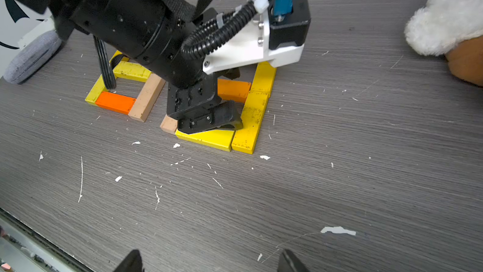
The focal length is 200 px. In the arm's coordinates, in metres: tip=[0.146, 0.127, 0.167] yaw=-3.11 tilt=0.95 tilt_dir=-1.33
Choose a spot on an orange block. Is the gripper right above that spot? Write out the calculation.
Orange block: at (115, 102)
Spot straight below the gripper: (255, 254)
Error right in the picture ~ -0.232 m
Error up in the picture ~ 0.225 m
Picture right, in the arm's axes = (cos(yaw), sin(yaw)) = (cos(-3.11), sin(-3.11)) = (-1.000, -0.032)
Picture up, in the arm's axes = (-sin(yaw), cos(yaw)) = (0.032, -1.000)
Move = error right * picture right + error up * picture up = -0.232 * (-1.000, -0.032) + 0.225 * (0.032, -1.000) = (0.239, -0.218) m
Target = tip + move = (0.146, 0.127) + (0.239, -0.218) = (0.385, -0.091) m
Distance to move = sqrt(0.239**2 + (-0.218)**2) = 0.323 m
Lined up (within 0.02 m)? 0.323 >= 0.02, so no
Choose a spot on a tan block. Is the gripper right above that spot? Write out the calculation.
Tan block: at (147, 96)
Spot straight below the gripper: (255, 254)
Error right in the picture ~ -0.166 m
Error up in the picture ~ 0.224 m
Picture right, in the arm's axes = (cos(yaw), sin(yaw)) = (cos(-3.11), sin(-3.11)) = (-1.000, -0.032)
Picture up, in the arm's axes = (-sin(yaw), cos(yaw)) = (0.032, -1.000)
Move = error right * picture right + error up * picture up = -0.166 * (-1.000, -0.032) + 0.224 * (0.032, -1.000) = (0.173, -0.219) m
Target = tip + move = (0.146, 0.127) + (0.173, -0.219) = (0.319, -0.092) m
Distance to move = sqrt(0.173**2 + (-0.219)**2) = 0.279 m
Lined up (within 0.02 m)? 0.279 >= 0.02, so no
